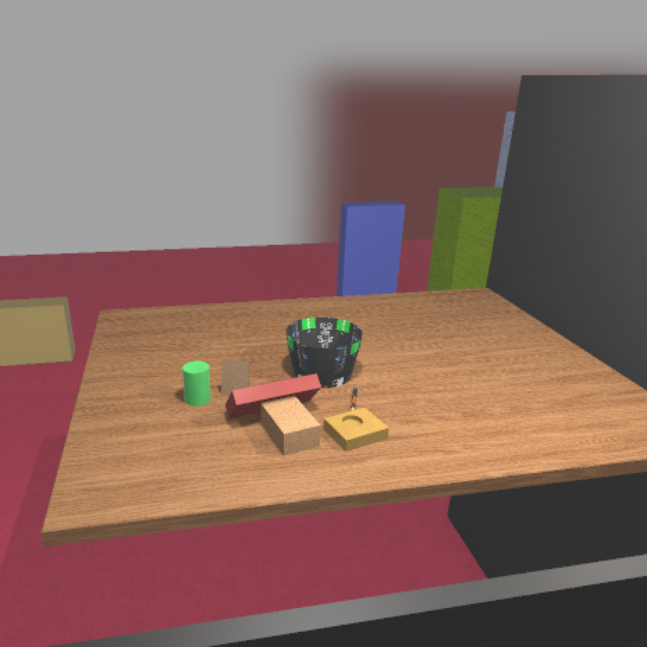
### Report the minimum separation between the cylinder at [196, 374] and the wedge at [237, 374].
about 2.3cm

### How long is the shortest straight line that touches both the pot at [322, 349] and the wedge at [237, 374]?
about 9.7cm

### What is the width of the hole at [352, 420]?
about 3.7cm

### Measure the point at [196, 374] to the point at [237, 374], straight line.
about 9.2cm

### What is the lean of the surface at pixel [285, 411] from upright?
about 90 degrees

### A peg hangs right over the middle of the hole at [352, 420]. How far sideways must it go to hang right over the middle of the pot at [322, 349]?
about 22.3cm

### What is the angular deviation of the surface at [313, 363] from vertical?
about 10 degrees

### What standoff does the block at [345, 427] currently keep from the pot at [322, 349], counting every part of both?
about 11.6cm

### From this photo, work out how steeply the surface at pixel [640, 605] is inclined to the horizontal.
about 90 degrees

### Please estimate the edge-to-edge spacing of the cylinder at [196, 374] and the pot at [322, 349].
about 17.3cm

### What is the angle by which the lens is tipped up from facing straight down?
about 67 degrees

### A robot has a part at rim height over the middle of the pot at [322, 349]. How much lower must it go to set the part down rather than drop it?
about 9.1cm

